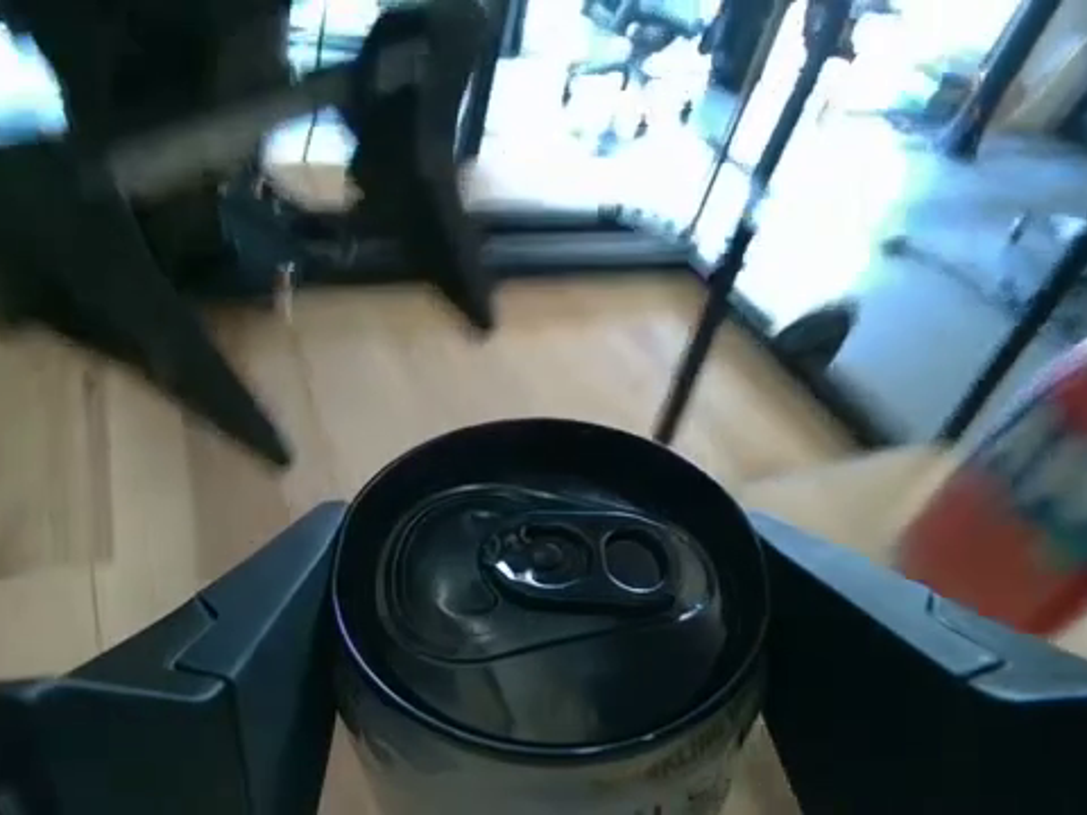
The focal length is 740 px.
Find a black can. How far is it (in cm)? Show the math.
Position in the image: (549, 585)
Opposite edges: (336, 616), (766, 616)
Apparent size = 766 − 336 = 430 px
Physical size ≈ 4.9 cm
Depth = focal length × physical size ÷ apparent size = 740 × 4.9 ÷ 430 = 8.4 cm
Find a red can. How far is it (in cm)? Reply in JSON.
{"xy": [1063, 508], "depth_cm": 24.1}
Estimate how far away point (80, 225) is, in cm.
14.9
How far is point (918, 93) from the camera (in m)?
4.062
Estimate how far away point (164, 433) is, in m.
0.349
